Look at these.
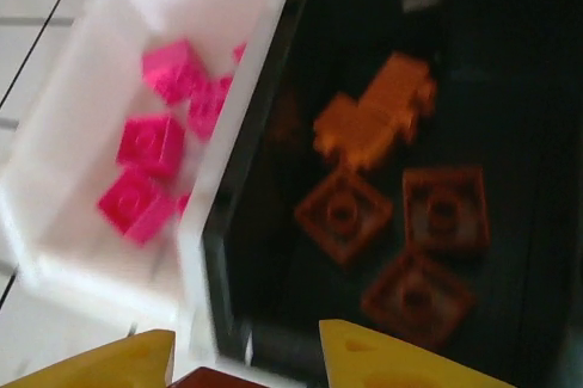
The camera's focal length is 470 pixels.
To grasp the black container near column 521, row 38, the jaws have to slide right.
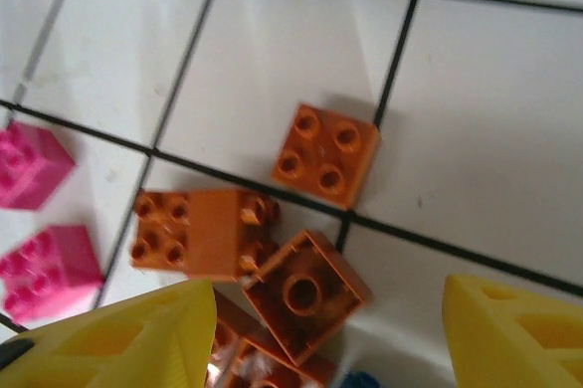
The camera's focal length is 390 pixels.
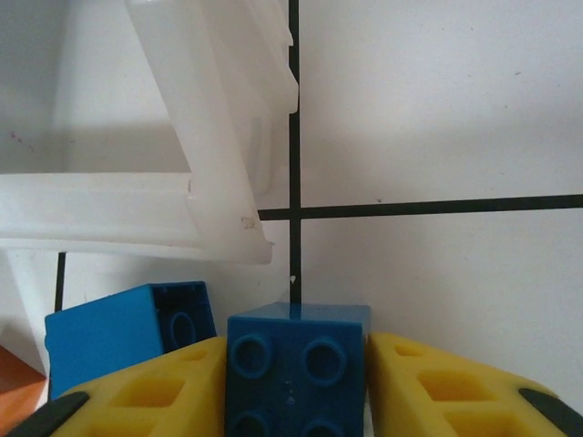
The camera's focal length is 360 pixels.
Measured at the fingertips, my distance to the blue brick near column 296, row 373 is 14 mm.
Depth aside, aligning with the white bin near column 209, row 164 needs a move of 19 mm to the left and 49 mm up.
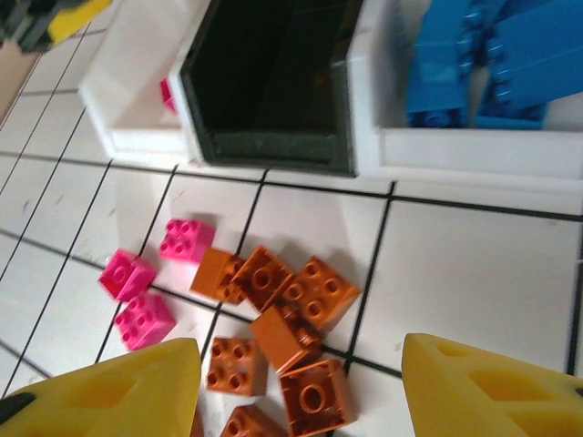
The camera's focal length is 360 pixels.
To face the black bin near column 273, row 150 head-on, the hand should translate 14 mm to the left and 10 mm up.
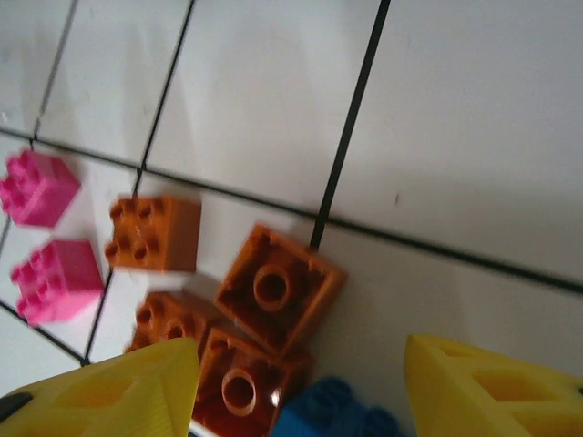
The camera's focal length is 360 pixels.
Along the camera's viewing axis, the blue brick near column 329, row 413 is 102 mm out.
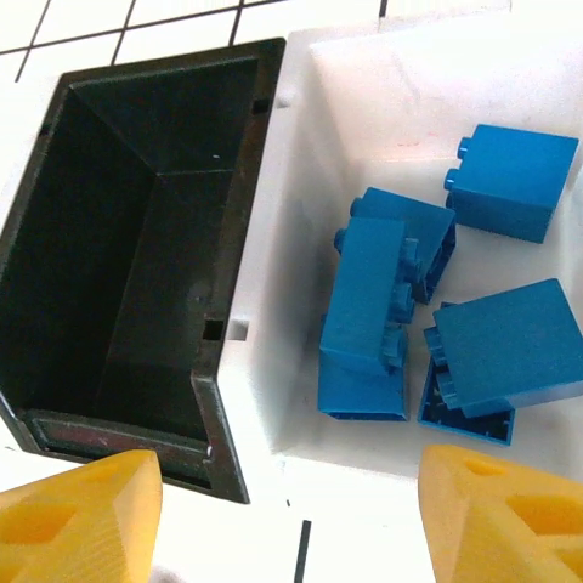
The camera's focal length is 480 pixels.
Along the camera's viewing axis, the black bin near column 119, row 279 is 268 mm out.
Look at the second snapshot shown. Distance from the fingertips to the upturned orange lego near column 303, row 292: 47 mm.
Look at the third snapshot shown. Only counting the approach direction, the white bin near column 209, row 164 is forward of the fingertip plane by 5 mm.
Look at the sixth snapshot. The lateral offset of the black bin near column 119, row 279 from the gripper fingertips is 90 mm to the left.
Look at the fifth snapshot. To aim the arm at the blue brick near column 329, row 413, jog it 9 mm to the right and 22 mm down.
